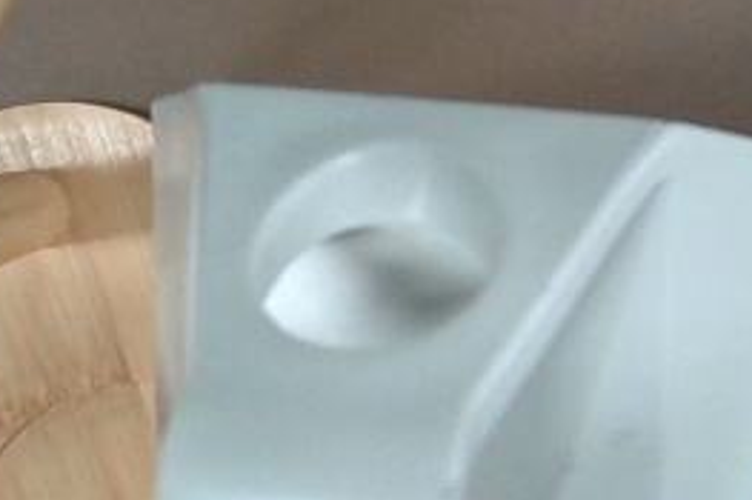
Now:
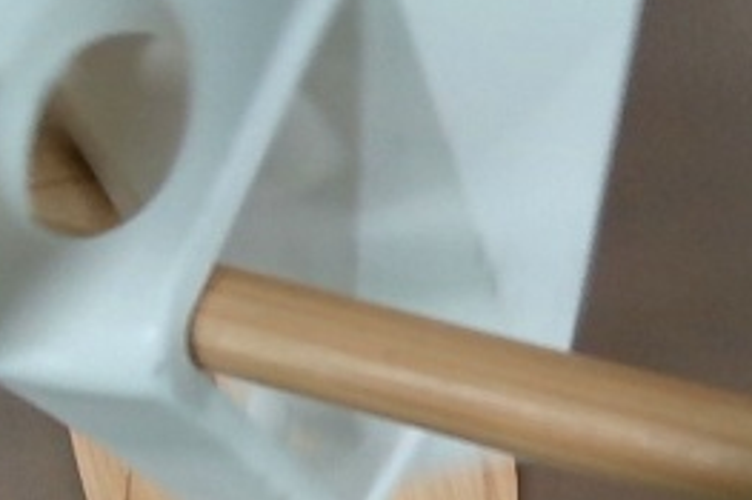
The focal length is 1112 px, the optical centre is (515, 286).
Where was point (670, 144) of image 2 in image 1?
hidden
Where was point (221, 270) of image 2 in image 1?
moved
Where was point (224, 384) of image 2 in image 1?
moved
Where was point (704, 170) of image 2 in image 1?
hidden
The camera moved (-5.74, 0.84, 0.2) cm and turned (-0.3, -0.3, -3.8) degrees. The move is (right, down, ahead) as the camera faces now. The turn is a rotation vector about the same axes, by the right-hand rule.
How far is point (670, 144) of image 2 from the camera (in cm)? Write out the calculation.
In image 1: hidden, so can't triangulate
Estimated depth ~ 37.2 cm
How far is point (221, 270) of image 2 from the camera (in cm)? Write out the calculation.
In image 1: it moved, so can't triangulate
Estimated depth ~ 10.2 cm
